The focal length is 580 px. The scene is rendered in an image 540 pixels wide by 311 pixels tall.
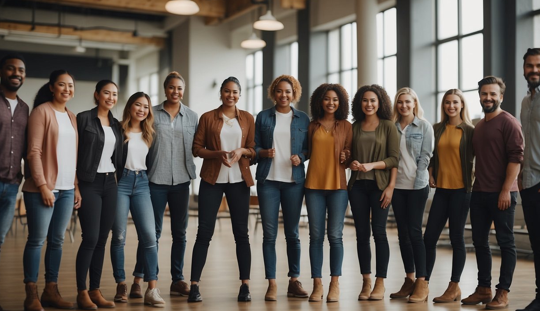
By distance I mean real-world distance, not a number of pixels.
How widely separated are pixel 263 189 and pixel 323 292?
90cm

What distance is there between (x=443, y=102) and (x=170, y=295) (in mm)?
2567

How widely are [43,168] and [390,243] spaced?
562 cm

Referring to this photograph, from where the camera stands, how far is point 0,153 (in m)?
3.61

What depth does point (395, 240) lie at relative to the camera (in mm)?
8656

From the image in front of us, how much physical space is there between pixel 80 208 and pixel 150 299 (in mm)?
812

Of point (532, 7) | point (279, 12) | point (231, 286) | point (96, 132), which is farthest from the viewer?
point (279, 12)

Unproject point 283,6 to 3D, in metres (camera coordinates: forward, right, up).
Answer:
(11.79, 0.28, 3.01)

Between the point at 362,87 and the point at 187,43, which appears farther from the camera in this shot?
the point at 187,43

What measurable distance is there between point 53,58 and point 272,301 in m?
15.6

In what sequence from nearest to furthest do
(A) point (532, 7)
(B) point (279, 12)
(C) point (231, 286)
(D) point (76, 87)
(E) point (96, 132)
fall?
(E) point (96, 132), (C) point (231, 286), (A) point (532, 7), (B) point (279, 12), (D) point (76, 87)

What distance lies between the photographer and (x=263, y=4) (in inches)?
504

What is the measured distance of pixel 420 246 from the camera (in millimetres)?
4342

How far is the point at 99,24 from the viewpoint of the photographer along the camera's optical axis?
16.6 meters

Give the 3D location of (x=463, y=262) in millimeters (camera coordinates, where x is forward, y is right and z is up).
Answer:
(4332, 1439, -796)

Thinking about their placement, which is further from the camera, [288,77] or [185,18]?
[185,18]

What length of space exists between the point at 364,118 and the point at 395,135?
0.30 meters

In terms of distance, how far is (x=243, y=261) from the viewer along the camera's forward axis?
4325 millimetres

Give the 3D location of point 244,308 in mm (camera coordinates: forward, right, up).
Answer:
(4054, -176, -1065)

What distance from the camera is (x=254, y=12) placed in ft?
46.2

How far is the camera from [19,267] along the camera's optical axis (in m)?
5.86

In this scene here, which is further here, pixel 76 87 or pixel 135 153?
pixel 76 87

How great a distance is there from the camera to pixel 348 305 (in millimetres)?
4183
